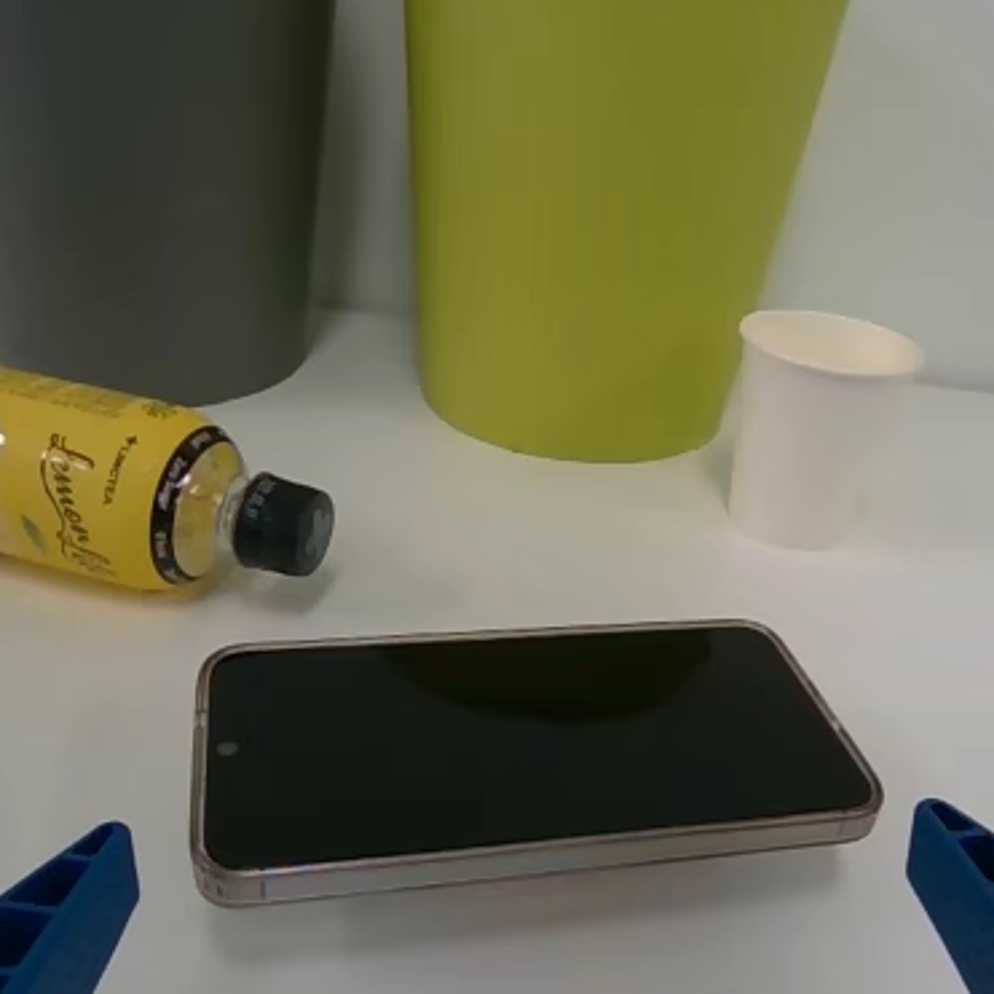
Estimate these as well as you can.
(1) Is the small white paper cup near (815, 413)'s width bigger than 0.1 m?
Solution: no
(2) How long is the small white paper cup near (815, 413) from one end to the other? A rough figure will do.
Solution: 0.10 m
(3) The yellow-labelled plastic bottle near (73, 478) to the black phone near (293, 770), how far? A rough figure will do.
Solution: 0.14 m
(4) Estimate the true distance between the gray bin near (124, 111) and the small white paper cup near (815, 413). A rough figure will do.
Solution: 0.30 m
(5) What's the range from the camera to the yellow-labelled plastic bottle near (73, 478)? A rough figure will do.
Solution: 0.33 m
